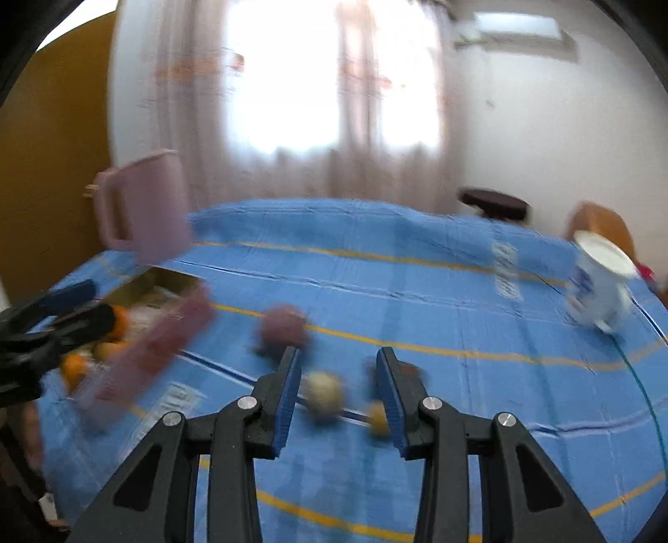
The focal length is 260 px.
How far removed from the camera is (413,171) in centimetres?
177.2

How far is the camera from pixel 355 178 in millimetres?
1368

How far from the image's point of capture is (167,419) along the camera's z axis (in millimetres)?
61

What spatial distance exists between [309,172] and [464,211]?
1697mm

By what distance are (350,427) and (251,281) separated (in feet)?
0.779

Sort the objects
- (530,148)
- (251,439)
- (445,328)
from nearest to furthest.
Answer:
(251,439) → (445,328) → (530,148)

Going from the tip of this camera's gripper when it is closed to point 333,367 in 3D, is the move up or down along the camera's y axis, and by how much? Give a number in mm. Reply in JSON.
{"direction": "down", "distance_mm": 30}

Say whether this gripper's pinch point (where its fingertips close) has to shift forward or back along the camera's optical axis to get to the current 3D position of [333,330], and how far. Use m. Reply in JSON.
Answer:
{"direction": "forward", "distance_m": 0.115}

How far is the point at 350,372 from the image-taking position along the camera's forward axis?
0.201 metres

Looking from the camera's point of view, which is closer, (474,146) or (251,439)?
(251,439)

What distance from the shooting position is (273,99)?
3.103 ft

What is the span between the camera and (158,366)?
19.3 cm

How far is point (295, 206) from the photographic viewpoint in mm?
432

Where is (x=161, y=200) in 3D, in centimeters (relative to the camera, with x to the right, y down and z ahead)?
(-32.9, -16.4, 37.8)

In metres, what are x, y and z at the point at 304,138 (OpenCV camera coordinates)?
(-0.163, -0.764, 1.148)

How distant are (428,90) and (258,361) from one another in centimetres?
220.3

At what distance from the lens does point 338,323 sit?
0.832 ft

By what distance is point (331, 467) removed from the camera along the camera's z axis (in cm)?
13.4

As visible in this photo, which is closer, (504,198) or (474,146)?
(504,198)

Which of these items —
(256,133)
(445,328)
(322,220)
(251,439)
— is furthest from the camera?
(256,133)

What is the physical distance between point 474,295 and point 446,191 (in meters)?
2.152

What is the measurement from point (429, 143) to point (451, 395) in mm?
2079

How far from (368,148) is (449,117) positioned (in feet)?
3.546

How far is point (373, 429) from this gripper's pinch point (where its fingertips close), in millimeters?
62

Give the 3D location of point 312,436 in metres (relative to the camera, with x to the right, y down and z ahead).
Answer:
(-0.016, 0.101, 0.154)

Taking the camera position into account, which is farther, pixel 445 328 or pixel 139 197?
pixel 139 197

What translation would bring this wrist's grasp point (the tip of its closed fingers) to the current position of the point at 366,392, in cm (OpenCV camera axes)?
(2.2, 4.4, 5.5)
